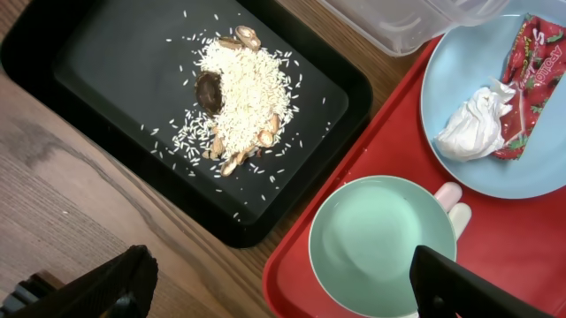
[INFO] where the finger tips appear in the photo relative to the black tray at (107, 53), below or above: below
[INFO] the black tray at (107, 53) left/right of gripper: left
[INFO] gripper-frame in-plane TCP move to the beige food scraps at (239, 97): 0.040 m to the left, 0.008 m up
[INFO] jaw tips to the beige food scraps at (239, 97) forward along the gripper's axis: 0.190 m
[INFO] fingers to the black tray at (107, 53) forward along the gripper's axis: 0.218 m
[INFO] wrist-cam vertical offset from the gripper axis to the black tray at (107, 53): 0.044 m up
